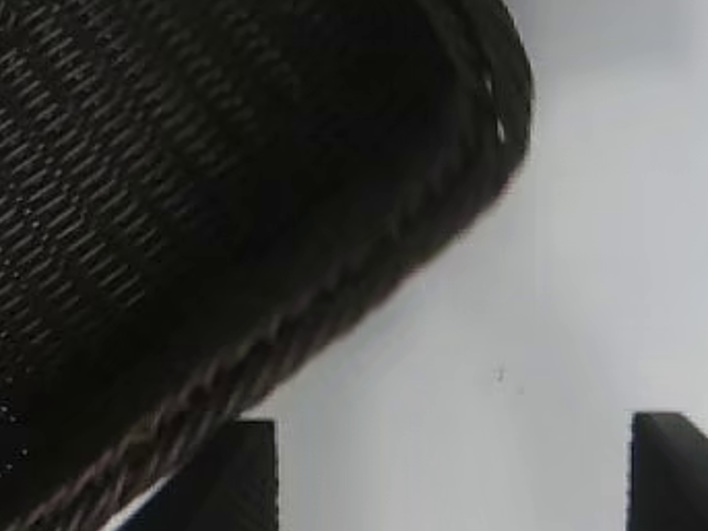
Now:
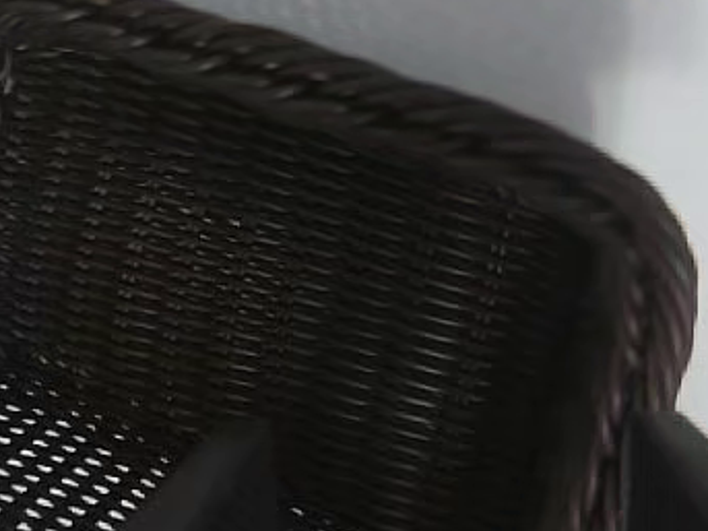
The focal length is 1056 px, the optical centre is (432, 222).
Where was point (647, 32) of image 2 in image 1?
[645, 26]
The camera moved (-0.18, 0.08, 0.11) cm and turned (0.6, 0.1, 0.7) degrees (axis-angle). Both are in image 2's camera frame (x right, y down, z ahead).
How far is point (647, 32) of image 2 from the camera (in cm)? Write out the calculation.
In image 1: (645, 26)
Lens distortion: small
With the camera's turn undone = (645, 26) rotated by (-0.6, -0.1, -0.7) degrees = (640, 35)
Parallax in x = 640 - 647 = -7 px, too small to triangulate
Depth ≈ 30.7 cm
